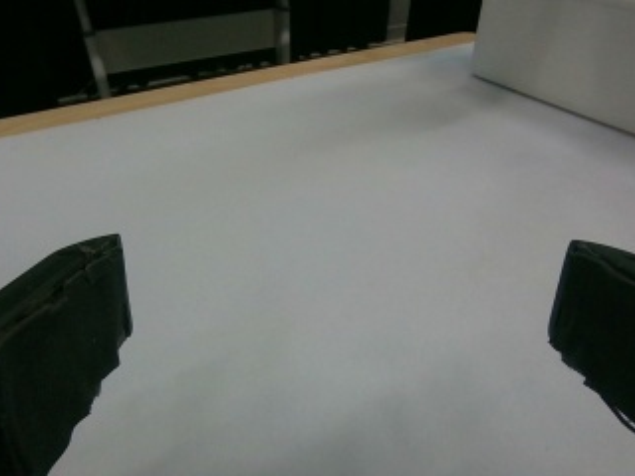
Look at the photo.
[request] Is the white tray at (604, 68) nearer the camera than the point at (262, 431), or is it the reverse?
[reply] point at (262, 431)
[request] How far into the scene is the point at (229, 233), counting from the camera? Use centimetres.
[reply] 25.2
[request] Does the bare white worktop at (306, 246) fall at a range of less than 50 centimeters from the camera? Write 1 for yes and 0 for no.
[reply] 1
